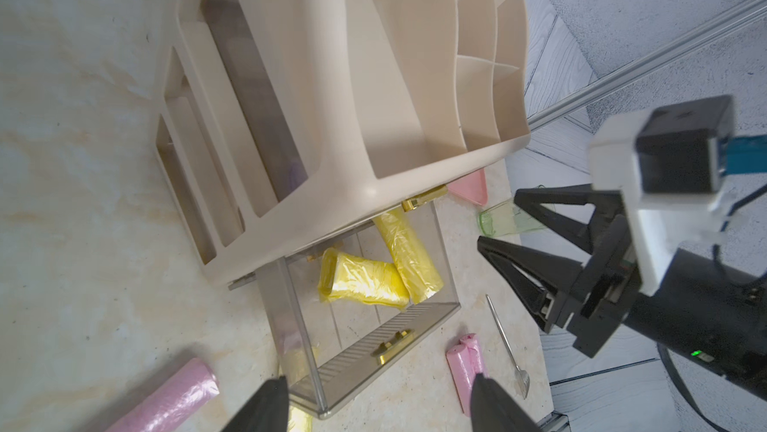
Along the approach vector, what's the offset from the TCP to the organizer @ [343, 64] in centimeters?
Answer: 4.4 cm
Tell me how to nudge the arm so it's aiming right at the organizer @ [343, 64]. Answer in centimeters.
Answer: 0.9 cm to the left, then 8.8 cm up
